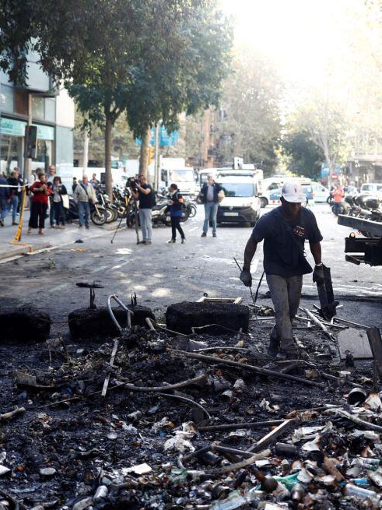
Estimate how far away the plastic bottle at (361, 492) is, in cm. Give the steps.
Edges: (344, 487), (377, 497)
True span ~ 19.0 cm
Span in pixels = sqrt((377 - 344)**2 + (497 - 487)**2) = 34 px
Focal length ~ 850 px
Depth = focal length * true span / span in pixels = 850 * 19.0 / 34 = 475.0 cm
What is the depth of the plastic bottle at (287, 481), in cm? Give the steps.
Edges: (275, 479), (297, 474)
True span ~ 13.4 cm
Span in pixels = sqrt((297 - 275)**2 + (479 - 474)**2) = 23 px
Depth = focal length * true span / span in pixels = 850 * 13.4 / 23 = 495.2 cm
